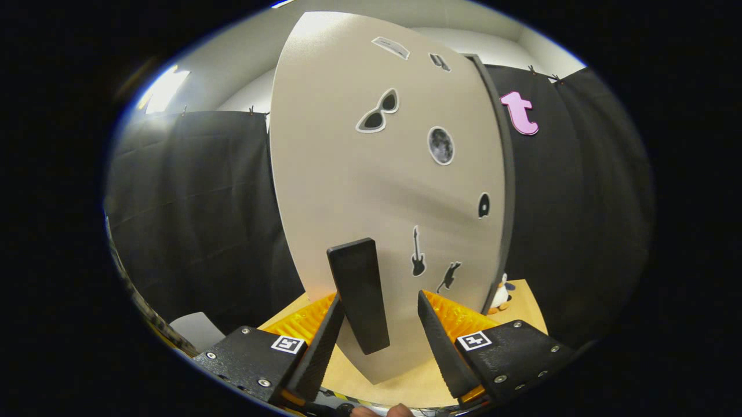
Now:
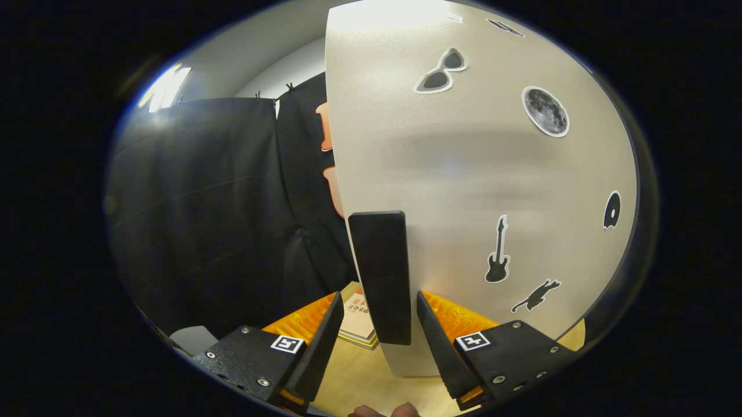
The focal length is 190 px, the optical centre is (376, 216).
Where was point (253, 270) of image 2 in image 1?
[246, 263]
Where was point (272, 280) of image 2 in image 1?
[262, 272]
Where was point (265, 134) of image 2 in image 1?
[258, 145]
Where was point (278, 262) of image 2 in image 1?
[267, 256]
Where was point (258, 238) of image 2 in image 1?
[251, 235]
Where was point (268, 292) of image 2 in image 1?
[258, 283]
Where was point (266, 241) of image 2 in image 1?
[258, 237]
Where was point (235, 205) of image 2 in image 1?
[232, 206]
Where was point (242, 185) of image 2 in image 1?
[239, 189]
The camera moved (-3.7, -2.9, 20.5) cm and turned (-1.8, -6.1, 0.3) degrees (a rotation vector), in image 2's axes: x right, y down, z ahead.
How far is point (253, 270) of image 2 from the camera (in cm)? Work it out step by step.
In image 1: (246, 263)
Lens distortion: too large to triangulate
Depth by eye ≈ 81.9 cm
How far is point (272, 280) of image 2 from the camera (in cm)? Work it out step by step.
In image 1: (262, 272)
Lens distortion: too large to triangulate
Depth by eye ≈ 89.7 cm
